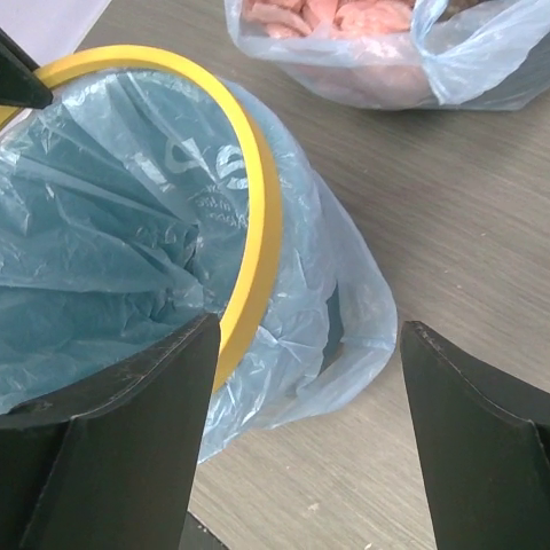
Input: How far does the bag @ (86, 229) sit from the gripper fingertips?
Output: 28.6 cm
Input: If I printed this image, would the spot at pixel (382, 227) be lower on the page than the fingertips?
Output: no
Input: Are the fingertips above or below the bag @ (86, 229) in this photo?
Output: below
